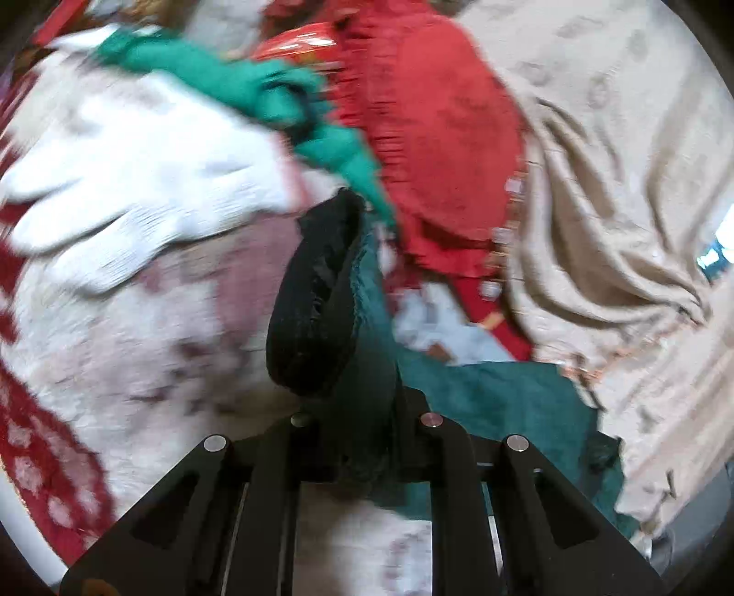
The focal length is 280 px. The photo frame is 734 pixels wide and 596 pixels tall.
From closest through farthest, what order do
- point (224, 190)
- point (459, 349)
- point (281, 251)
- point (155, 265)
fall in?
point (155, 265)
point (224, 190)
point (281, 251)
point (459, 349)

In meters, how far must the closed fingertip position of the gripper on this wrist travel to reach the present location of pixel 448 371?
0.153

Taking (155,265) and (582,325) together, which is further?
(582,325)

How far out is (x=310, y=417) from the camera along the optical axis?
3.02 inches

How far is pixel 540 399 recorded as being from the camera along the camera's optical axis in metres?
0.233

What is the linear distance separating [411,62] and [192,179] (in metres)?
0.284

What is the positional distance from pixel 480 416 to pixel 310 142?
275mm

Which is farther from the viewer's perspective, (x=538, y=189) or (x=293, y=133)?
(x=538, y=189)

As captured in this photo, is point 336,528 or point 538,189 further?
point 538,189

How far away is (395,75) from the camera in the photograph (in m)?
0.238

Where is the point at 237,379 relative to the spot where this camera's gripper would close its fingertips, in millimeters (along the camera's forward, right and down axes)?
(16, -72, 11)

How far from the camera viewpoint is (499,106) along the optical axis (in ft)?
1.008

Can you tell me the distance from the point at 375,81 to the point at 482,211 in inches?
8.81

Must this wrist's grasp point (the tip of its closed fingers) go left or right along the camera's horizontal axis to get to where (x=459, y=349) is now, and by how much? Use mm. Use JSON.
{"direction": "right", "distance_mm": 121}

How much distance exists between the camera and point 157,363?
0.104m

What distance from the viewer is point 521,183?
1.195ft

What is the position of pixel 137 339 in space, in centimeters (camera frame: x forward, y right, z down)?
(9.4, -9.9, 1.7)

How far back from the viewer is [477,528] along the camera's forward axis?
0.039 meters

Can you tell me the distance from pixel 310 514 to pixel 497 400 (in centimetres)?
18.7

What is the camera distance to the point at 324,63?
24.2 centimetres

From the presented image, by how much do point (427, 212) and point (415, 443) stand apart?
29.4 centimetres

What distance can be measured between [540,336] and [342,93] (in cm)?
46.4

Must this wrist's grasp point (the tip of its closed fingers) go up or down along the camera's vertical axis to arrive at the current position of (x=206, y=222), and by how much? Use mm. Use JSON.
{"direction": "up", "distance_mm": 74}

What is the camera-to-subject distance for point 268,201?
0.155 m

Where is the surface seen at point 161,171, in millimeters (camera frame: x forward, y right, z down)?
(104, -101, -64)

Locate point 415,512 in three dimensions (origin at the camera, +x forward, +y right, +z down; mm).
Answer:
(161, 38, 155)

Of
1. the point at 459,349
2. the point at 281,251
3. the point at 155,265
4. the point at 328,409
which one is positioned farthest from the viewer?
the point at 459,349
